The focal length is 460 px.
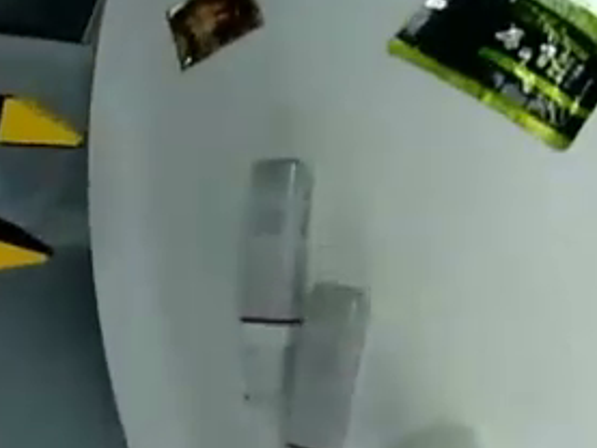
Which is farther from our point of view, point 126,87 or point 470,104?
point 126,87

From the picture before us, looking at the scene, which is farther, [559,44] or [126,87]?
[126,87]

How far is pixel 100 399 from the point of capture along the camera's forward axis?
302mm

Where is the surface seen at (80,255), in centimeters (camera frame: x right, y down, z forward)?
(-16.8, 1.2, 32.3)

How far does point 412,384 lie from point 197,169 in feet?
0.587

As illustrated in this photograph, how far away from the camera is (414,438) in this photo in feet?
0.696

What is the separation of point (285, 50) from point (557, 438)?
0.273 m

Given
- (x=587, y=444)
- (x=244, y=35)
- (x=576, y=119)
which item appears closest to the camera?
(x=587, y=444)

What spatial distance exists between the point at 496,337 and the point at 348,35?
0.194 meters

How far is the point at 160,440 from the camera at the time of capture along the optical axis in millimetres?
264

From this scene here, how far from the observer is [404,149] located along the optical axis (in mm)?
237

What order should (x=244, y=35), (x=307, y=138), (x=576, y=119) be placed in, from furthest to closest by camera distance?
(x=244, y=35) > (x=307, y=138) > (x=576, y=119)

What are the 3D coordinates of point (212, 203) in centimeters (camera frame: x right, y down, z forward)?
(-5.1, -1.4, 27.0)

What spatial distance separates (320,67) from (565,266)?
0.177m

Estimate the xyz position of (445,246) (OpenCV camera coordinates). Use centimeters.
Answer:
(7.3, 1.1, 22.2)

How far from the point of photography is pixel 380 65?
0.819 feet

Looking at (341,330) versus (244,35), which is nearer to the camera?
(341,330)

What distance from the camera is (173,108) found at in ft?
0.959

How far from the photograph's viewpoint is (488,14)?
9.17 inches

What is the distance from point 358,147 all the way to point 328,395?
130 millimetres

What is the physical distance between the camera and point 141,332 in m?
0.277

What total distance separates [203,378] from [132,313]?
67mm

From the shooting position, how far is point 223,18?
293 mm
